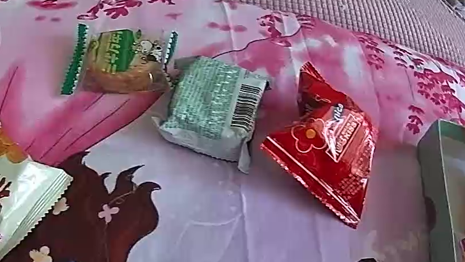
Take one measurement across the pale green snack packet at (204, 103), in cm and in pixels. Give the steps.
True span ≈ 5.1 cm
Edge pixels: (174, 91), (254, 124)
Span in the image = √((254 - 174)² + (124 - 91)²) = 87 px
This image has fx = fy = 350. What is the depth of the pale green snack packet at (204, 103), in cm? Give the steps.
Distance = focal length · true span / span in the image = 350 · 5.1 / 87 = 20.5 cm
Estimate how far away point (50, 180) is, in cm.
18.1
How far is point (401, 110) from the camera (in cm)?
25.5
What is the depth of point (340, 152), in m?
0.185
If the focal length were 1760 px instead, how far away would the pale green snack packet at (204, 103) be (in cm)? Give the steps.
Distance = focal length · true span / span in the image = 1760 · 5.1 / 87 = 103.2 cm
